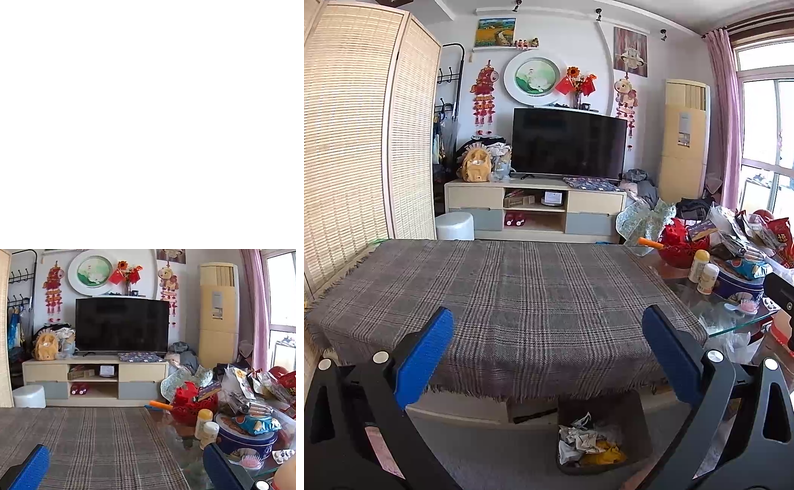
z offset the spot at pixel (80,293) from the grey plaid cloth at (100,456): 1.6 m.
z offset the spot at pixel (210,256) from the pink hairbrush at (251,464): 1.8 m.
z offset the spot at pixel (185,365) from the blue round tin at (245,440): 1.6 m.
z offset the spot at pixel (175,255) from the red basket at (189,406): 1.6 m.
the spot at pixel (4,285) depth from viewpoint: 1.0 m.
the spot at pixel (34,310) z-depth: 2.0 m.
